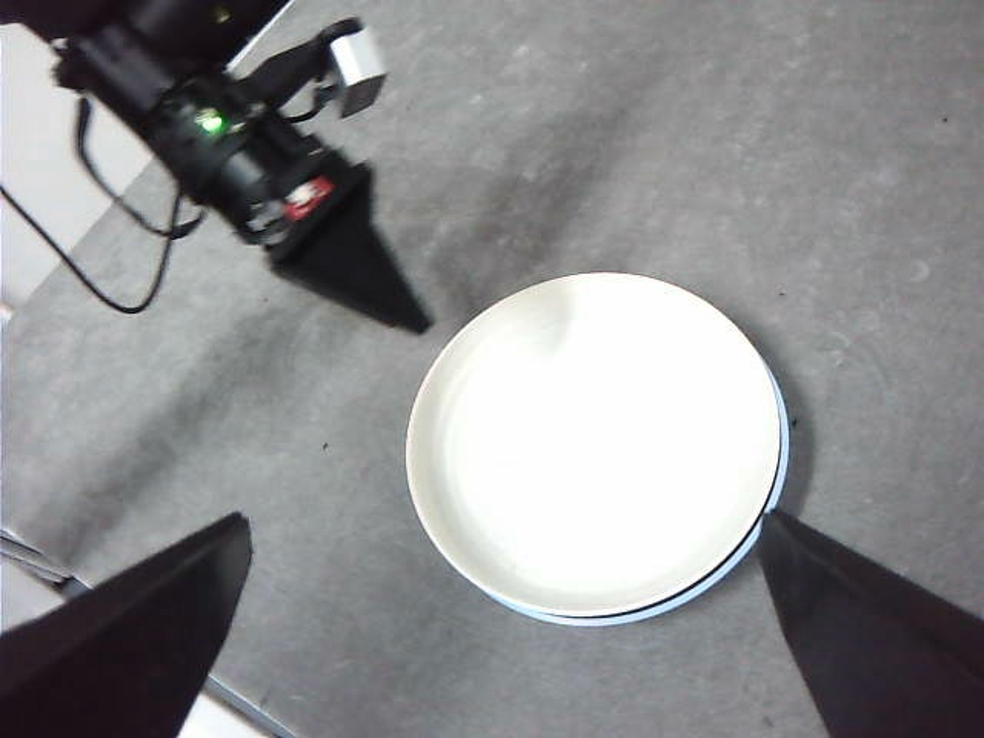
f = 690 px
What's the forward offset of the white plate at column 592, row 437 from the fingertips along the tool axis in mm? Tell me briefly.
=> Approximately 256 mm.
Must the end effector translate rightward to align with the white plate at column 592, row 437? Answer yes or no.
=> Yes
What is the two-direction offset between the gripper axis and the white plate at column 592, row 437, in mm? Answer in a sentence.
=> Move the gripper 51 mm to the right and 112 mm down.
